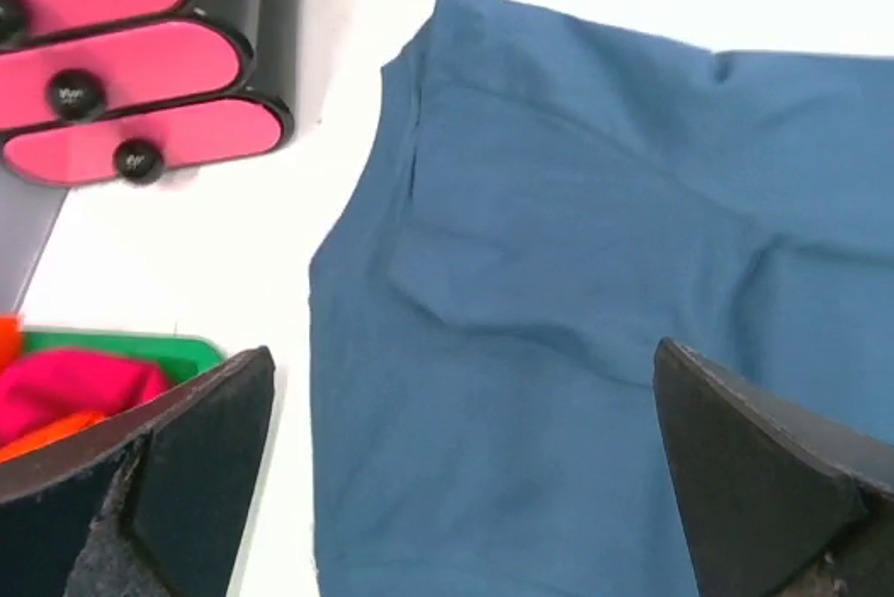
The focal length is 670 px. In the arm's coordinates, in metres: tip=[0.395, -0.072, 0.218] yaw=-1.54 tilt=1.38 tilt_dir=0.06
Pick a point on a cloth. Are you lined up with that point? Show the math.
Cloth: at (582, 193)
Where the gripper would land if it went straight down: (521, 512)
Offset right in the image ≈ 0.043 m
Offset up in the image ≈ 0.170 m
Image right, in the arm's axes = (cos(yaw), sin(yaw)) = (cos(-1.54), sin(-1.54)) = (0.031, -1.000)
Image up, in the arm's axes = (-sin(yaw), cos(yaw)) = (1.000, 0.031)
Move = offset right × image right + offset up × image up = 0.043 × (0.031, -1.000) + 0.170 × (1.000, 0.031) = (0.171, -0.038) m
Goal = tip + move = (0.395, -0.072) + (0.171, -0.038) = (0.566, -0.110) m
Distance to move = √(0.171² + (-0.038)²) = 0.175 m
Lined up (within 0.02 m)? 0.175 ≥ 0.02, so no
